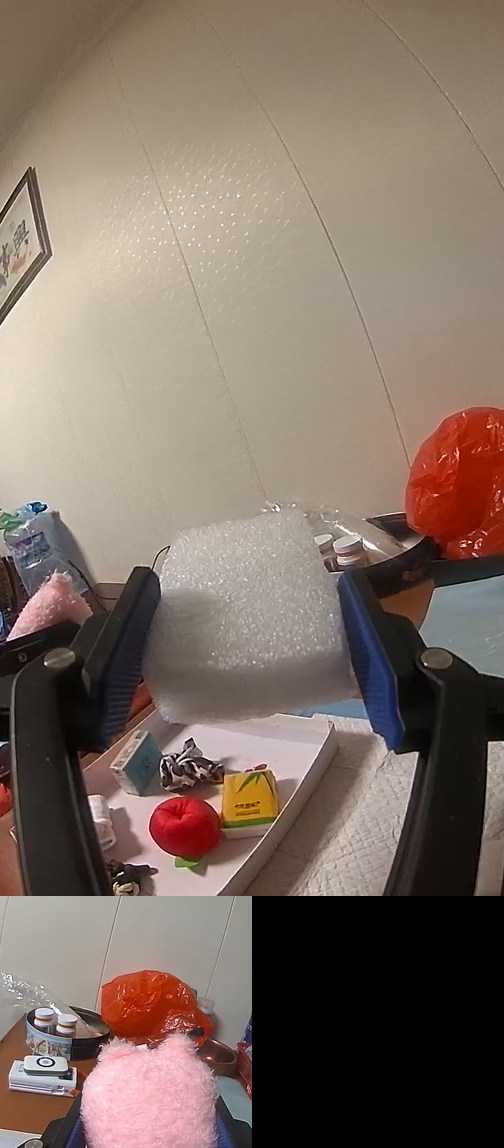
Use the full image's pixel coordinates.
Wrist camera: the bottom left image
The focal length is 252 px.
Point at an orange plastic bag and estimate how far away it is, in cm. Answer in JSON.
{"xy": [151, 1009], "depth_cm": 66.6}
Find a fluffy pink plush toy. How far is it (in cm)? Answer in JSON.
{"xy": [149, 1122], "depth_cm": 8.9}
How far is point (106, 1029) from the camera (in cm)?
74.2
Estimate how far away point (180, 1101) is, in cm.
9.4
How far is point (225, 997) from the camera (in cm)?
94.0
